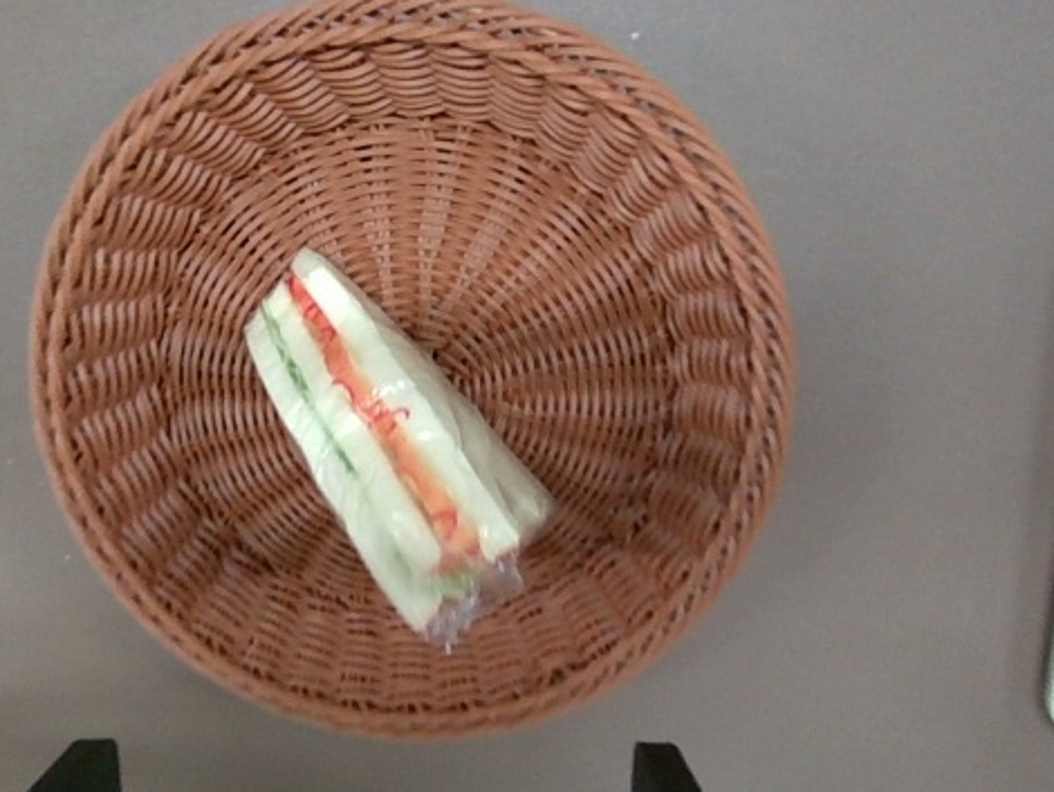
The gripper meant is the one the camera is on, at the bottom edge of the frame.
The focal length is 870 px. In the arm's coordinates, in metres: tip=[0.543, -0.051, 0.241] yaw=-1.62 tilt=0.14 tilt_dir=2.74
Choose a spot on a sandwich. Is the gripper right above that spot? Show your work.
Sandwich: pixel (389, 449)
Spot straight below the gripper: (424, 531)
Error right in the picture ≈ -0.013 m
Error up in the picture ≈ 0.021 m
Picture right, in the arm's axes = (cos(yaw), sin(yaw)) = (cos(-1.62), sin(-1.62)) = (-0.049, -0.999)
Picture up, in the arm's axes = (-sin(yaw), cos(yaw)) = (0.999, -0.049)
Move = error right × picture right + error up × picture up = -0.013 × (-0.049, -0.999) + 0.021 × (0.999, -0.049) = (0.022, 0.012) m
Target = tip + move = (0.543, -0.051) + (0.022, 0.012) = (0.565, -0.039) m
Length of the move = √(0.022² + 0.012²) = 0.025 m
Lined up (within 0.02 m)? 0.025 ≥ 0.02, so no
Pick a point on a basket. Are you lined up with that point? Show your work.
Basket: pixel (622, 263)
Spot straight below the gripper: (424, 531)
Error right in the picture ≈ 0.074 m
Error up in the picture ≈ 0.077 m
Picture right, in the arm's axes = (cos(yaw), sin(yaw)) = (cos(-1.62), sin(-1.62)) = (-0.049, -0.999)
Picture up, in the arm's axes = (-sin(yaw), cos(yaw)) = (0.999, -0.049)
Move = error right × picture right + error up × picture up = 0.074 × (-0.049, -0.999) + 0.077 × (0.999, -0.049) = (0.073, -0.078) m
Target = tip + move = (0.543, -0.051) + (0.073, -0.078) = (0.616, -0.129) m
Length of the move = √(0.073² + (-0.078)²) = 0.107 m
Lined up (within 0.02 m)? 0.107 ≥ 0.02, so no
